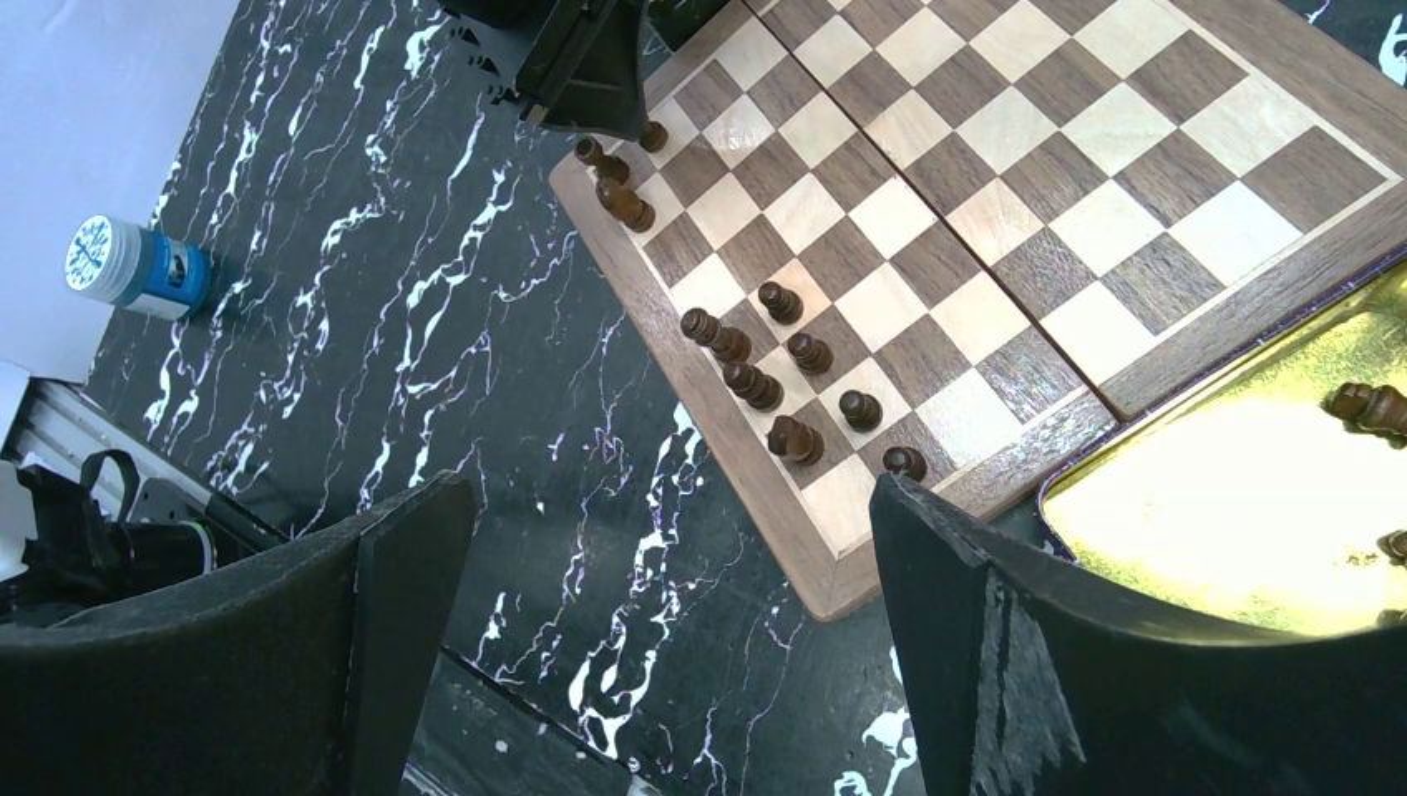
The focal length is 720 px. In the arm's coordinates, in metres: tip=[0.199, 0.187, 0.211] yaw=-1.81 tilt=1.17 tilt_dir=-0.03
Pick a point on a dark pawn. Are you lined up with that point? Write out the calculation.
Dark pawn: pixel (749, 382)
Where the gripper would land if lowered straight down: (876, 539)
Error right in the image ≈ -0.036 m
Error up in the image ≈ 0.062 m
Image right, in the arm's axes = (cos(yaw), sin(yaw)) = (cos(-1.81), sin(-1.81)) = (-0.237, -0.972)
Image up, in the arm's axes = (-sin(yaw), cos(yaw)) = (0.972, -0.237)
Move = error right × image right + error up × image up = -0.036 × (-0.237, -0.972) + 0.062 × (0.972, -0.237) = (0.069, 0.020) m
New position = tip + move = (0.199, 0.187) + (0.069, 0.020) = (0.268, 0.207) m
Distance to move = √(0.069² + 0.020²) = 0.072 m
Lined up (within 0.02 m)? 0.072 ≥ 0.02, so no
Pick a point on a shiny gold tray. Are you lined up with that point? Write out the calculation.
Shiny gold tray: pixel (1233, 504)
Where the gripper would land if lowered straight down: (876, 539)
Error right in the image ≈ 0.134 m
Error up in the image ≈ 0.007 m
Image right, in the arm's axes = (cos(yaw), sin(yaw)) = (cos(-1.81), sin(-1.81)) = (-0.237, -0.972)
Image up, in the arm's axes = (-sin(yaw), cos(yaw)) = (0.972, -0.237)
Move = error right × image right + error up × image up = 0.134 × (-0.237, -0.972) + 0.007 × (0.972, -0.237) = (-0.025, -0.132) m
New position = tip + move = (0.199, 0.187) + (-0.025, -0.132) = (0.174, 0.055) m
Distance to move = √((-0.025)² + (-0.132)²) = 0.134 m
Lined up (within 0.02 m)? 0.134 ≥ 0.02, so no
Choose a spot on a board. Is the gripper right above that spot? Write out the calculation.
Board: pixel (783, 203)
Where the gripper would land if lowered straight down: (876, 539)
Error right in the image ≈ -0.027 m
Error up in the image ≈ 0.157 m
Image right, in the arm's axes = (cos(yaw), sin(yaw)) = (cos(-1.81), sin(-1.81)) = (-0.237, -0.972)
Image up, in the arm's axes = (-sin(yaw), cos(yaw)) = (0.972, -0.237)
Move = error right × image right + error up × image up = -0.027 × (-0.237, -0.972) + 0.157 × (0.972, -0.237) = (0.159, -0.011) m
New position = tip + move = (0.199, 0.187) + (0.159, -0.011) = (0.358, 0.176) m
Distance to move = √(0.159² + (-0.011)²) = 0.159 m
Lined up (within 0.02 m)? 0.159 ≥ 0.02, so no
